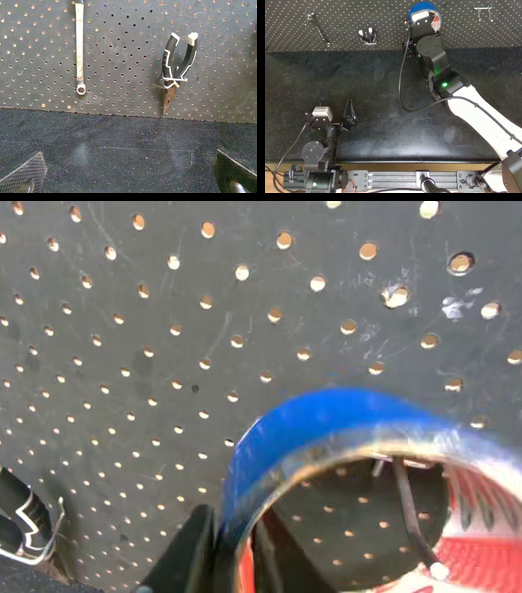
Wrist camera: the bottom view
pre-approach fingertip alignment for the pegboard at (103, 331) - 6.3 cm left, 2.2 cm up.
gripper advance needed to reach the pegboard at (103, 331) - 9.1 cm.
